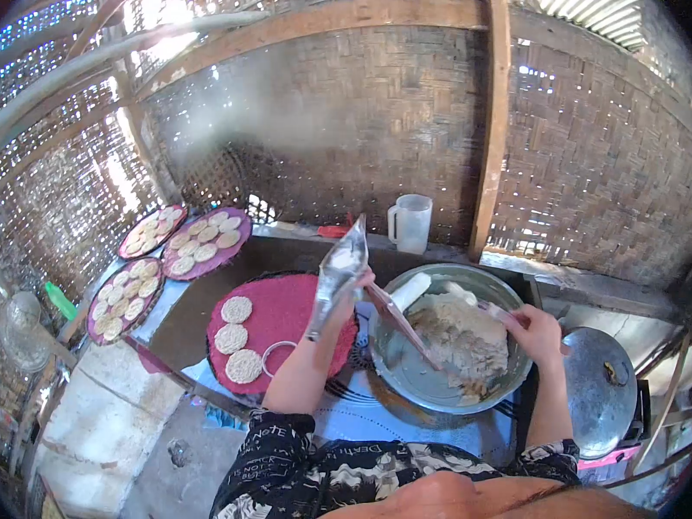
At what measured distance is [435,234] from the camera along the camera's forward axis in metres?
0.870

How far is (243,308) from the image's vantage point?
23.78 inches

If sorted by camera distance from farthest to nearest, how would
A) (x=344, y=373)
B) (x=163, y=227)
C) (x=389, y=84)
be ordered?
(x=163, y=227), (x=344, y=373), (x=389, y=84)

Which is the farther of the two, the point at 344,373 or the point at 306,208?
the point at 306,208

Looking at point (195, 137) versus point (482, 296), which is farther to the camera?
point (195, 137)

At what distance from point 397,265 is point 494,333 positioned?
0.396 metres

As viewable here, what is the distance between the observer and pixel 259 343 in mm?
537

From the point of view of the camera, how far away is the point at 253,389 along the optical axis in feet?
1.508

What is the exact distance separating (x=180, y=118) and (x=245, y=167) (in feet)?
1.437

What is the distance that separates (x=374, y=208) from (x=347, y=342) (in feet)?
1.752

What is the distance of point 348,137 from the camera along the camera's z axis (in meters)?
0.730

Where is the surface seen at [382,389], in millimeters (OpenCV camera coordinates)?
(98, 343, 635)

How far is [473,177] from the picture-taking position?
686 millimetres

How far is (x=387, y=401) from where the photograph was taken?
611mm

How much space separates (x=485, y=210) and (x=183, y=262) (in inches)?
35.27

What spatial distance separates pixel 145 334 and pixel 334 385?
53.3 centimetres

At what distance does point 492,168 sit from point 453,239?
317mm

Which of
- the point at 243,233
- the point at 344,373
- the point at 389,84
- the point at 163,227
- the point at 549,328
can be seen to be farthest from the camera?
the point at 163,227

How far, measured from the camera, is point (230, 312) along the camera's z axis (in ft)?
1.950

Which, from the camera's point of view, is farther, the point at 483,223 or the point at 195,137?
the point at 195,137

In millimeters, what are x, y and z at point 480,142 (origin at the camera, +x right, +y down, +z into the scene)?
(369, -321, 610)

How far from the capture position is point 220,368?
0.488m

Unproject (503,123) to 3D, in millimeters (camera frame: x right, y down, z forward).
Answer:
(365, -314, 472)
